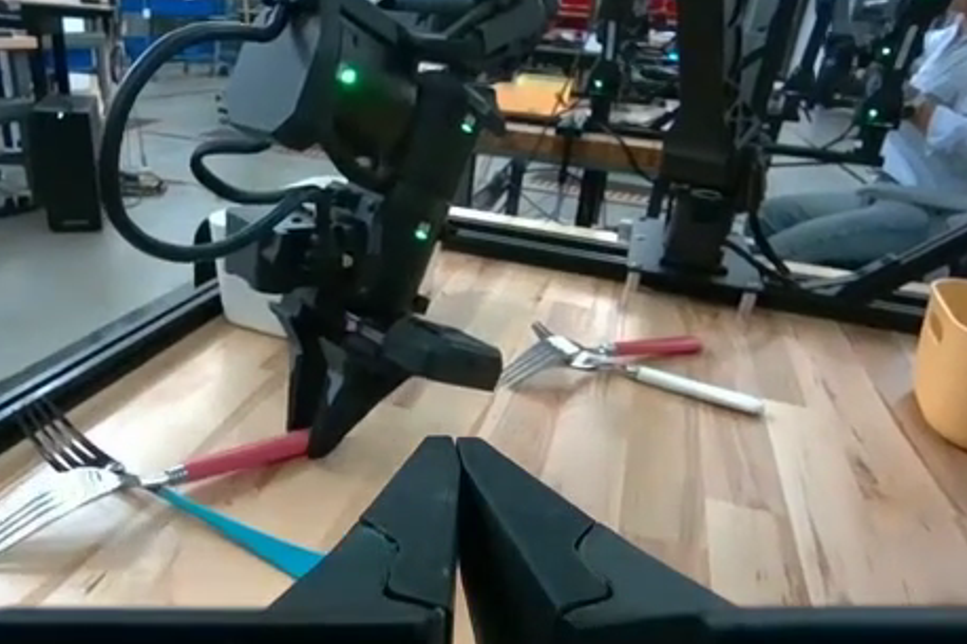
If an object at the centre and the pink handle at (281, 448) were listed from left to right, would the pink handle be listed after or before the centre object?
(1) after (2) before
(2) before
To look directly at the pink handle, should a person sharing the camera's viewpoint turn left or right?
(1) left (2) right
(1) left
